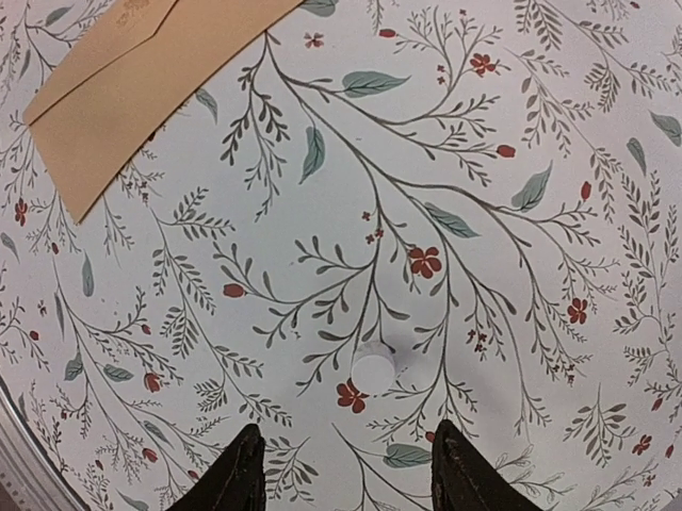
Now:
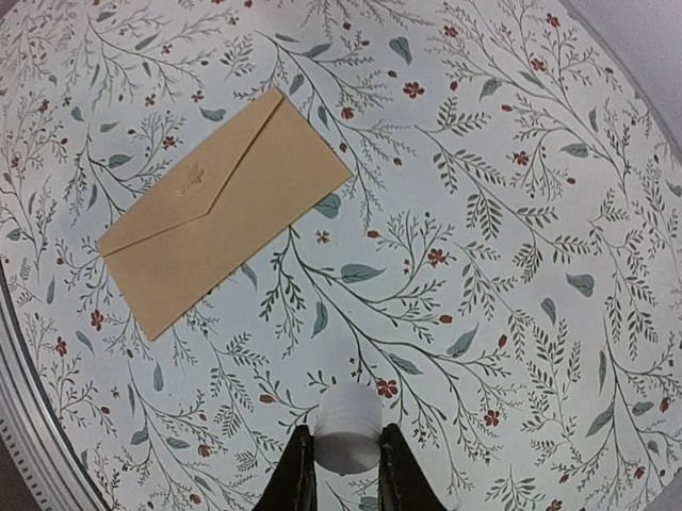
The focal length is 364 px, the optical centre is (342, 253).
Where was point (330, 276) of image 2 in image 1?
[327, 89]
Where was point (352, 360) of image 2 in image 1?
[366, 215]
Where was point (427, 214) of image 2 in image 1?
[463, 12]
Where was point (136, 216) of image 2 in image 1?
[69, 66]
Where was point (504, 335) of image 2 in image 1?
[587, 183]
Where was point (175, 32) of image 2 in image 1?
out of view
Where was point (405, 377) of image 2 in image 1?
[452, 242]
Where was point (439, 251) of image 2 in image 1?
[485, 57]
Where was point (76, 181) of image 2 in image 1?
[10, 55]
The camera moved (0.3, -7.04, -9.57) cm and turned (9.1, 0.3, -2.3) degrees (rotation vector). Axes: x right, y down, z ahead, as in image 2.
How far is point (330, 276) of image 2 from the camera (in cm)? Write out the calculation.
Same point in image 1: (327, 89)
Lens distortion: too large to triangulate
Estimated depth ≈ 27.2 cm
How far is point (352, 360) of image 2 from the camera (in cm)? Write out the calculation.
Same point in image 1: (366, 215)
Lens distortion: small
Corrected for the turn = (366, 215) rotated by (-9.1, -0.3, 2.3) degrees = (364, 274)
Shift in y = 274 - 360 = -86 px
Pixels from centre = 274 - 253 = 21 px
Depth = (focal length × move down - pixels from centre × move ahead) / shift = (364 × (-7.04) - 21 × (-9.57)) / (-86) = (-2562.56 - (-200.97)) / (-86) = -2361.59 / (-86) = 27.5 cm
